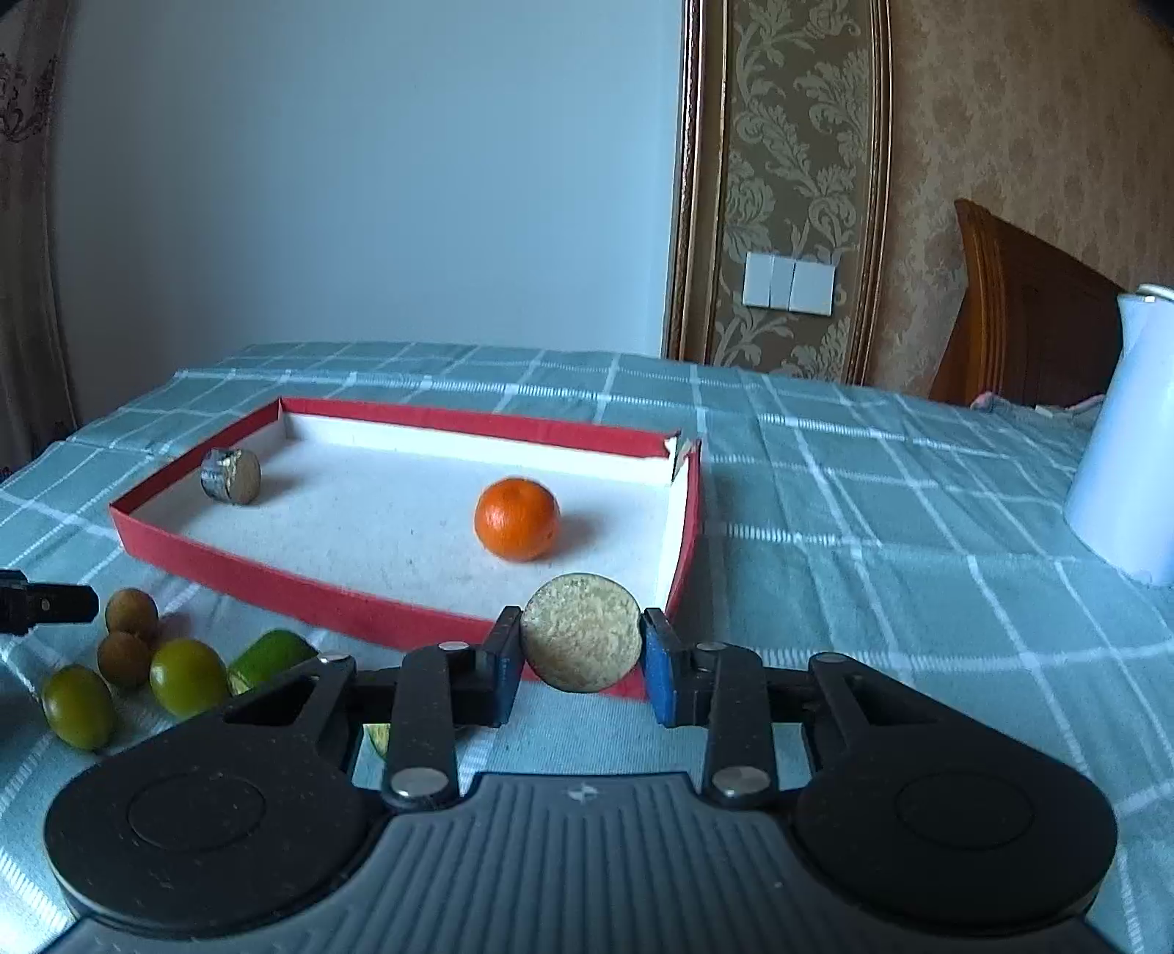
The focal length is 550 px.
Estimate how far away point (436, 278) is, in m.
0.85
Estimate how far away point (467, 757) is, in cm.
17.7
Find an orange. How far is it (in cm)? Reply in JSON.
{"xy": [515, 521], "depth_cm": 26.7}
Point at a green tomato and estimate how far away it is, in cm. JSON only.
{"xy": [189, 680], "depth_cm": 15.8}
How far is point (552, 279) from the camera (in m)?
0.87
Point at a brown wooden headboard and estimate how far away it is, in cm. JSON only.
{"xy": [1037, 329], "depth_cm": 86.4}
